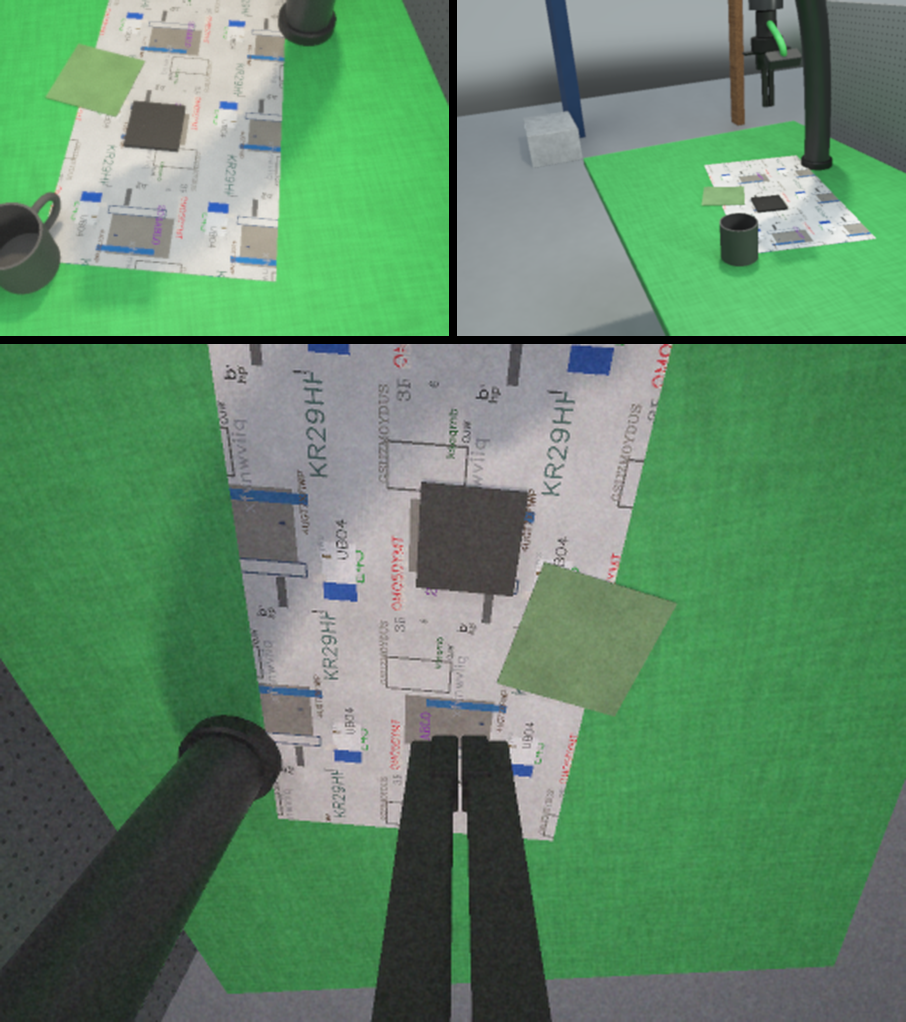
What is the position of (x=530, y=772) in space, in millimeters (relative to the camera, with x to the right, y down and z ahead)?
(73, 85, 456)

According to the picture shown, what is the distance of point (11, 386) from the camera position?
318mm

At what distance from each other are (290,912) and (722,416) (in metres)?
0.637

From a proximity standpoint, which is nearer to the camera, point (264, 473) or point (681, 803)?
point (264, 473)

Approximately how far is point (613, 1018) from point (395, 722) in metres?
2.211

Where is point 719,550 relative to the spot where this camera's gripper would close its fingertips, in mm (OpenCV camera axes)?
(192, -118, 215)

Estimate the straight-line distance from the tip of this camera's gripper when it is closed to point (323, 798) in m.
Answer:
0.384

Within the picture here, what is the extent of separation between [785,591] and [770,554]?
34mm

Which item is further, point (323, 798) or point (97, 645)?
point (323, 798)

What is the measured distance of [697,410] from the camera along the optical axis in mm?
309

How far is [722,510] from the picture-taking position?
338 mm

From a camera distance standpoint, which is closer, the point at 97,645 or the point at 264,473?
the point at 264,473

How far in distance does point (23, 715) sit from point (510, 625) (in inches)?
21.26

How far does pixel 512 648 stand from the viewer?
391 millimetres

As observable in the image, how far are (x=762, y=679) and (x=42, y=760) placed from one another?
2.418 ft

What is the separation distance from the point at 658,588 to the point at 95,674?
479mm

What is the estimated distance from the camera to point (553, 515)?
342 mm

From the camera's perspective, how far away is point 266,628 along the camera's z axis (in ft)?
1.295

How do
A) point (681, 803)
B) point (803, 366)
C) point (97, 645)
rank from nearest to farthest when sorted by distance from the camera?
point (803, 366), point (97, 645), point (681, 803)

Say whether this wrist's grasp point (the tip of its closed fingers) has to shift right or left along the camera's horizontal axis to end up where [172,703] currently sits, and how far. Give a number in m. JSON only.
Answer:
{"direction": "left", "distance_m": 0.256}

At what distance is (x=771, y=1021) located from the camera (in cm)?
197.8

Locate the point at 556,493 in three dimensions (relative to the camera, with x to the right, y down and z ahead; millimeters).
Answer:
(72, -132, 335)

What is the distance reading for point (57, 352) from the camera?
0.308 meters

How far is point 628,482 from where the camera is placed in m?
0.330

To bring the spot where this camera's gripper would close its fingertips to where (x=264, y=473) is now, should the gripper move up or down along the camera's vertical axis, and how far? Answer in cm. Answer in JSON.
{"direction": "up", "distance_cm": 16.7}

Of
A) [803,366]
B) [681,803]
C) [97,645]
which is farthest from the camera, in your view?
[681,803]

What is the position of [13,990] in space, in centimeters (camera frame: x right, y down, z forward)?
(-20.8, 14.6, 22.8)
